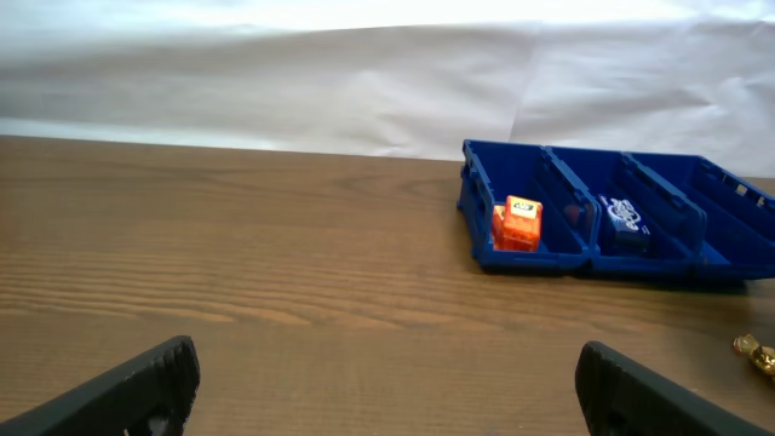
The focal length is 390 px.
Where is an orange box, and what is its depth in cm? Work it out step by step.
Pixel: (523, 213)
Endpoints: (503, 222), (540, 225)
Span in the image = sqrt((540 - 503)**2 + (225 - 222)**2) = 37 px
True span ~ 3.6 cm
Distance = focal length * true span / span in the image = 390 * 3.6 / 37 = 37.9 cm
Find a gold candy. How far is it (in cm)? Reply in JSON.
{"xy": [746, 346], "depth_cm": 32.1}
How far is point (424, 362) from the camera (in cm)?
30.1
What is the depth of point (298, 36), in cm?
53.4
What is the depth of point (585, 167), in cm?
48.9
